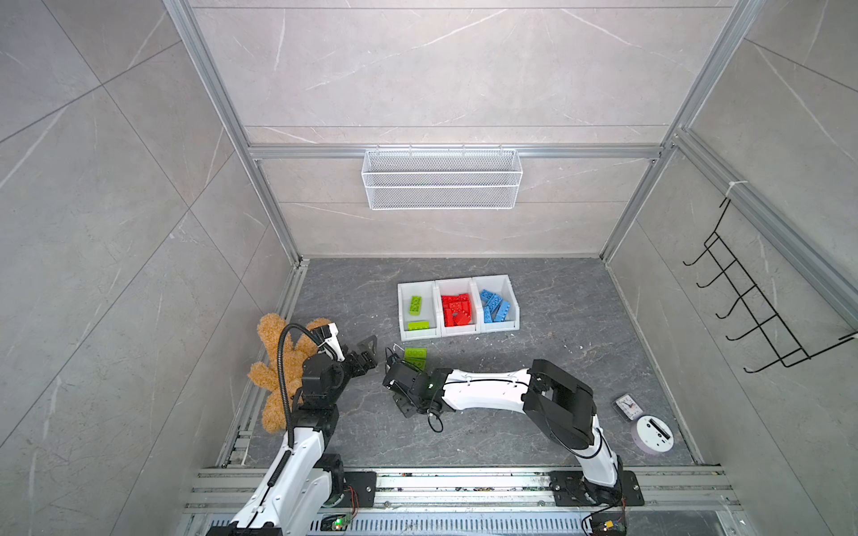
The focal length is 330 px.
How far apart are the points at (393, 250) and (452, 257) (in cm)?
22.9
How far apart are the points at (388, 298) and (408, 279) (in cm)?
10.7
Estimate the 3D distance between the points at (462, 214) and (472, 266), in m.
0.20
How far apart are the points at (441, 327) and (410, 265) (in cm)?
32.6
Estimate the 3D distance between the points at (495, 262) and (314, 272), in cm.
67.0
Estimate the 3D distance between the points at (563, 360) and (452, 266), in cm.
49.4
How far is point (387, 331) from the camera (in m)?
1.03
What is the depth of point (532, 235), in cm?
119.0
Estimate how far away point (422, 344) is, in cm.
99.9
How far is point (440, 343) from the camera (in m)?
1.00
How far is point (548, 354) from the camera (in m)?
0.98
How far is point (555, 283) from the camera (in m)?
1.15
